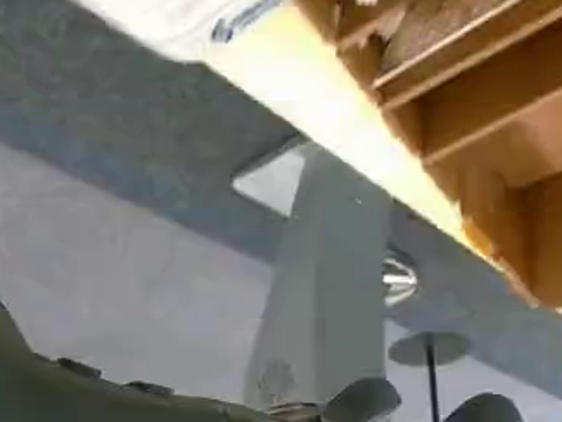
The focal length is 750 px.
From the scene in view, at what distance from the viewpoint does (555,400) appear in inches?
130.14

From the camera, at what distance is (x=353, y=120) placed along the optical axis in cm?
41.6

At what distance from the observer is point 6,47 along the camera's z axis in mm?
1518

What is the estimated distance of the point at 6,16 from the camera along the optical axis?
1451mm

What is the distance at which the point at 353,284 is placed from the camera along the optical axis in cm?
157.2

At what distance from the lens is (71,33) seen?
1481 mm

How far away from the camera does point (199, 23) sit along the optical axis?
1.076 ft

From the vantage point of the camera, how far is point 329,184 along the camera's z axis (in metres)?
1.632

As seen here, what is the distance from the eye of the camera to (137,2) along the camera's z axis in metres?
0.321
